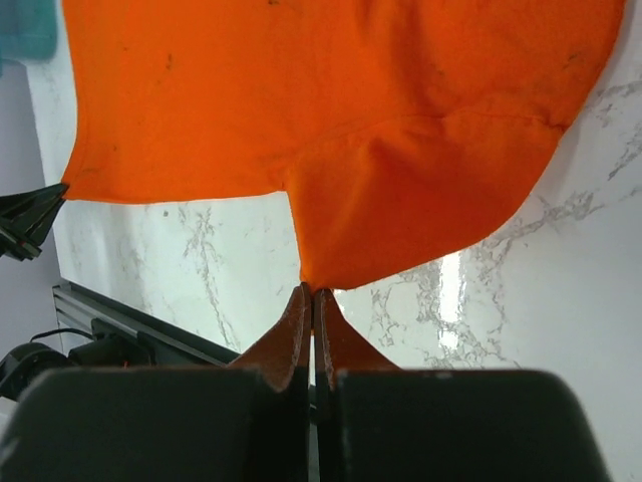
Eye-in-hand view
Input: how far between the spot at pixel 334,336 and the spot at pixel 230,17
(in cm) Just the number.
Output: 32.0
Input: Tell me if the spot at pixel 559,220 is beyond 41 centimeters from the camera.
Output: No
Input: Let me know the depth of the spot at pixel 52,270. (in cm) Just the number.
Output: 77.8
Input: Identify the one closer to the camera: the spot at pixel 230,17 or the spot at pixel 334,336.
Output: spot at pixel 334,336
Input: How far does the spot at pixel 208,304 sit from the spot at pixel 581,225? (in cm) Just the number.
Output: 34.8
Input: What's the z-distance of the spot at pixel 208,304 from the camera? (in cm) Just the number.
Output: 42.3
Input: Is the spot at pixel 409,135 in excess of 30 centimeters from the lens?
Output: No
